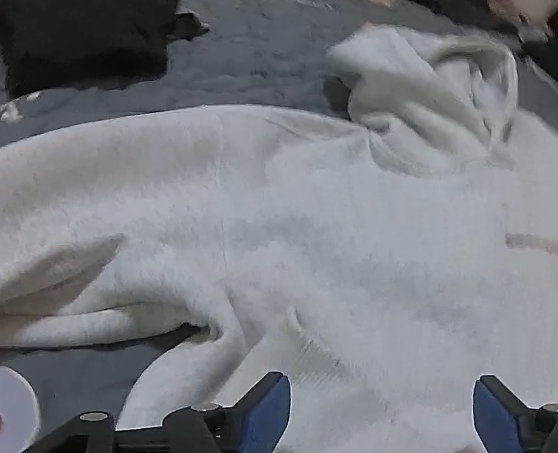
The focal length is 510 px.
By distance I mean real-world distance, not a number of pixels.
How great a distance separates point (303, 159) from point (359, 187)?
0.056 m

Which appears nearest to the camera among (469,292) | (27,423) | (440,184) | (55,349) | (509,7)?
(27,423)

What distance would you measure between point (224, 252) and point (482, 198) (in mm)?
228

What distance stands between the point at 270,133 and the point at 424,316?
0.703 feet

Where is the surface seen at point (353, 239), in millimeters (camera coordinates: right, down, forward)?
(48, 9, 333)

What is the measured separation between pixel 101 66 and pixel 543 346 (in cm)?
50.4

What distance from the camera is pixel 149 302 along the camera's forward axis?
0.826ft

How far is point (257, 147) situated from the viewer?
1.359 ft

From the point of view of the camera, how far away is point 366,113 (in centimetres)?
52.1

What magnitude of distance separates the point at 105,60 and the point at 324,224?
0.344m

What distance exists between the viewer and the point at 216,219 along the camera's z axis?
1.082 feet

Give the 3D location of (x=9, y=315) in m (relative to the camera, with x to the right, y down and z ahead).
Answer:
(-0.149, 0.044, 0.249)

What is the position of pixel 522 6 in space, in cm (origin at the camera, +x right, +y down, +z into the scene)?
(95.3, -92.9, 180.2)

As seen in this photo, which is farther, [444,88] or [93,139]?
[444,88]

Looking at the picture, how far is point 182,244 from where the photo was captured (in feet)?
1.020

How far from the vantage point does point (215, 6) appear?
0.920 m

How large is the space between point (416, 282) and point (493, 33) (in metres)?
1.170

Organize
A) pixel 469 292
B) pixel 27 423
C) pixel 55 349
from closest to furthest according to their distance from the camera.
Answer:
pixel 27 423, pixel 55 349, pixel 469 292

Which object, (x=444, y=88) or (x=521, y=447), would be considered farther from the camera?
(x=444, y=88)

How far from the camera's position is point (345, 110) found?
0.575 meters

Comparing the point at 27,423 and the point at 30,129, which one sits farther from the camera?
the point at 30,129

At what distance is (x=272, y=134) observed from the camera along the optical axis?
0.436 metres

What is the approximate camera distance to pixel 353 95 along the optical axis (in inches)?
20.85
